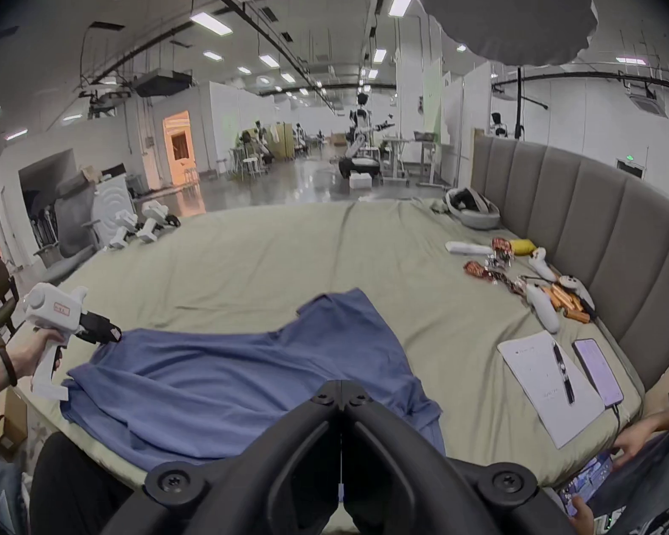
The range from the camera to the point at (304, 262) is 61.7 cm.
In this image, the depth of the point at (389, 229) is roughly 77.7 cm.
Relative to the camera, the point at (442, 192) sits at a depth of 328.3 cm.
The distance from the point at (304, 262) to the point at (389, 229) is 32.3 cm.
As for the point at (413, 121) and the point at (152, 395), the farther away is the point at (413, 121).
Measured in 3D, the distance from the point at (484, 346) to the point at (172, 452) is 50.8 cm.
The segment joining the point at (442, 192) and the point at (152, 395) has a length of 379.4 cm.
